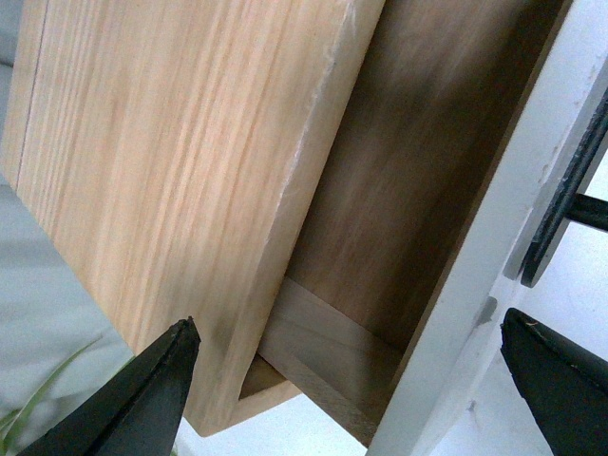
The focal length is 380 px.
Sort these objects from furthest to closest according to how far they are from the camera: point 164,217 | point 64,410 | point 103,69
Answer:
point 64,410
point 103,69
point 164,217

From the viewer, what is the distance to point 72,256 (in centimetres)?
17.7

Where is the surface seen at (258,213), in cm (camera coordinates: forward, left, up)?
(10.1, 1.2, 0.5)

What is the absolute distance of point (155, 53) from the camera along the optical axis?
0.446 feet

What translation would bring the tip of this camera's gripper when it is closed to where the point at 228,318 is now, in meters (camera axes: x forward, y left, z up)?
(0.005, 0.030, -0.003)

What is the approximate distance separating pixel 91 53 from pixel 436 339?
0.611 feet

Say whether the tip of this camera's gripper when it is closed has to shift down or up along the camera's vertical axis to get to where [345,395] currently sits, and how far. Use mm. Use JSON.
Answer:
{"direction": "down", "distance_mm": 29}

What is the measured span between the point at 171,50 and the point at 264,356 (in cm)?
11.2

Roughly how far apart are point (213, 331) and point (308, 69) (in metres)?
0.08

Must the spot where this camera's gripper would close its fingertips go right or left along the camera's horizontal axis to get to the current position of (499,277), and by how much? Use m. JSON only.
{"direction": "right", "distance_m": 0.030}

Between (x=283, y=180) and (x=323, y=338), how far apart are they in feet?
0.25

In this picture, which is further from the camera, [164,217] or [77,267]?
[77,267]

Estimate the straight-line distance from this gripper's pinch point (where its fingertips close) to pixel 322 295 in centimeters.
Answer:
8.3

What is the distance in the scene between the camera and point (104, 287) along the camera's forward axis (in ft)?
0.51

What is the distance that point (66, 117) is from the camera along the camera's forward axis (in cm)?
18.7

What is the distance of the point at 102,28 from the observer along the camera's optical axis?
16.6cm

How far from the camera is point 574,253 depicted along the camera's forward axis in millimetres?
228

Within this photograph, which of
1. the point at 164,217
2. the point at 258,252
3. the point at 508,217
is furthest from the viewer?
the point at 164,217

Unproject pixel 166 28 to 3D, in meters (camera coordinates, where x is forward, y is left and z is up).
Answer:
(0.132, 0.048, 0.072)

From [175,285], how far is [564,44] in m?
0.12

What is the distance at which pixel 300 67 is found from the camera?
0.09 meters

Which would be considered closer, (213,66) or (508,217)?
(508,217)

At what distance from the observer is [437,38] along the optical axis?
5.92 inches

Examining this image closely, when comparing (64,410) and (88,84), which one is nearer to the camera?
(88,84)

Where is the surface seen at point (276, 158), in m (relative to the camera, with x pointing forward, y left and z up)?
(0.097, 0.007, 0.019)

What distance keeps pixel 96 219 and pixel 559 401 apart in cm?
17.0

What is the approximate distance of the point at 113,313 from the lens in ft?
0.49
